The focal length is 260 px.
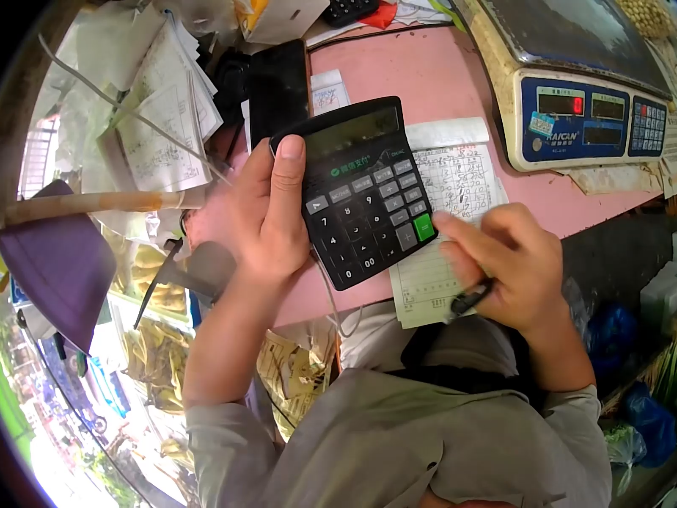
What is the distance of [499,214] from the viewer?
177mm

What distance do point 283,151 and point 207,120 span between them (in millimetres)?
117

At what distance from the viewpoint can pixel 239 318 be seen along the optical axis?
257 millimetres

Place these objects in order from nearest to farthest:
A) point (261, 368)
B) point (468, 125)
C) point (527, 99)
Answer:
1. point (527, 99)
2. point (468, 125)
3. point (261, 368)

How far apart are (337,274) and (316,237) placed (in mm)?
38

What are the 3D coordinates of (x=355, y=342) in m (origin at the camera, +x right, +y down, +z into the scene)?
(0.030, 0.170, 0.485)

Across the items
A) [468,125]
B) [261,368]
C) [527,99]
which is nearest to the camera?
[527,99]

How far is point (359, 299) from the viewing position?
0.291m

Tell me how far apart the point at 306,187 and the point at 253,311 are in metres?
0.136

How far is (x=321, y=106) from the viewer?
261 millimetres

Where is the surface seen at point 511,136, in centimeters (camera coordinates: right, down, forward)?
(16.2, -11.5, 19.0)

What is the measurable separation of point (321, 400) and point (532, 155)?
0.387 m

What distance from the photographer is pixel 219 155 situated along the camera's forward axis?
301 mm

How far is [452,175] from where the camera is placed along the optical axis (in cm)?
24.1

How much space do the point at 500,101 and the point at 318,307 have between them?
297mm

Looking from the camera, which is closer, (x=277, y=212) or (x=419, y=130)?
(x=277, y=212)

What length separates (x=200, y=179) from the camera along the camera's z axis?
0.246 metres

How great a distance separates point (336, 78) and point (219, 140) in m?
0.169

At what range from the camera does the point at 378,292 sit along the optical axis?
0.287 m

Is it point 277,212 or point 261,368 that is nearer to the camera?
point 277,212

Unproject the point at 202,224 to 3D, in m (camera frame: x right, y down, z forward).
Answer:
(-0.190, -0.041, 0.327)

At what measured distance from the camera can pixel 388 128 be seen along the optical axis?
213mm

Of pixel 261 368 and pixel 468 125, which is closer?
pixel 468 125
